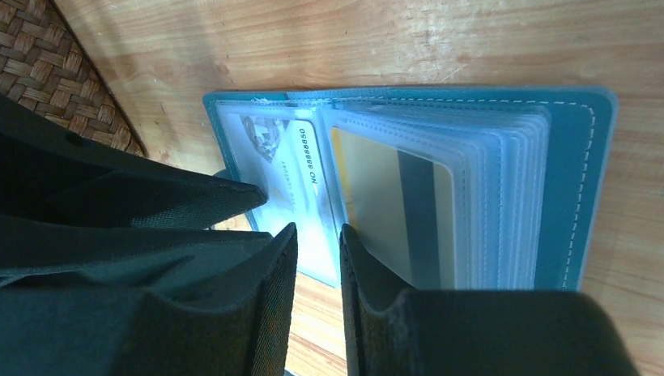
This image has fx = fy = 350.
Query: From this vantage point, how far off is the point at column 25, row 20?
Result: 8.2 in
Query: From this vantage point, how far off is the point at column 450, row 122?
Result: 3.8 in
Query: From this vantage point, how far off is the point at column 413, row 222?
Result: 4.6 in
Query: From this vantage point, how far off is the point at column 146, row 235?
Result: 5.0 in
Query: From this vantage point, how far off is the point at column 210, row 356?
Result: 2.1 in
Query: From this vantage point, how far off is the point at column 602, row 262?
Result: 4.0 in
